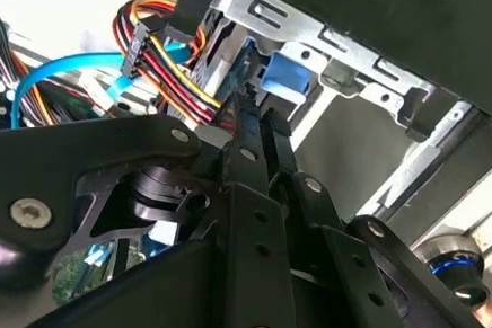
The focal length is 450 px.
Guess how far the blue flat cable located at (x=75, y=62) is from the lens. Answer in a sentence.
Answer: It's 7.5 in away.
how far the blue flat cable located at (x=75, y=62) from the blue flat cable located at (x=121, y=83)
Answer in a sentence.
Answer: They're about 2.4 in apart.
